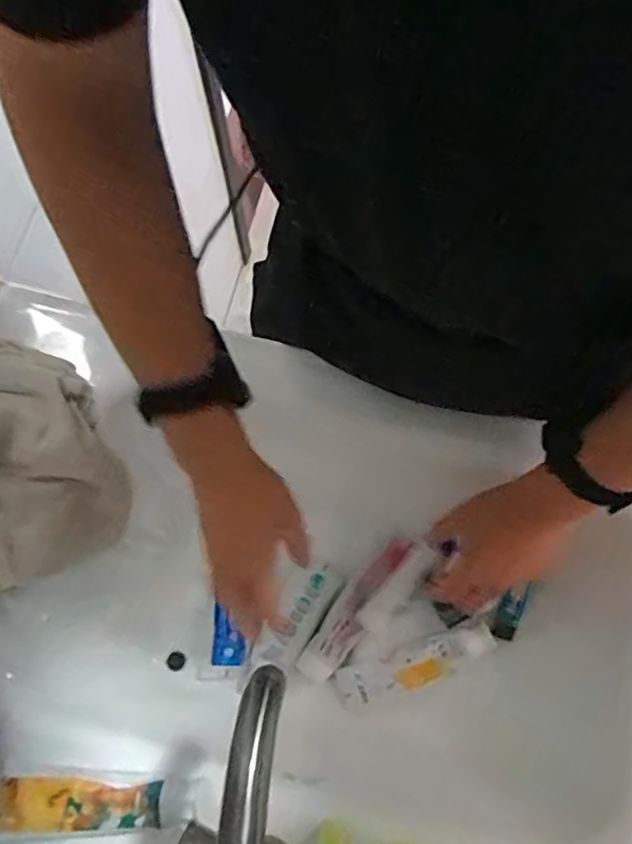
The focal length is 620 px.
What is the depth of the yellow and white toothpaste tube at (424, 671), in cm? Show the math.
Edges: (336, 692), (495, 638)
True span: about 17.1 cm
Span in the image = sqrt((495 - 336)^2 + (692 - 638)^2) = 168 px
Distance = focal length * true span / span in the image = 620 * 17.1 / 168 = 63.1 cm
